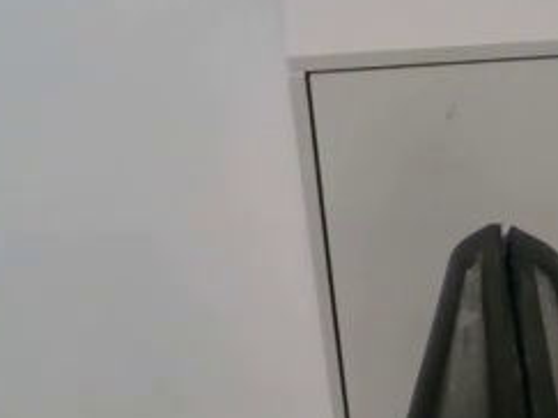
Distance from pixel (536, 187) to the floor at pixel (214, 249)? not in the image
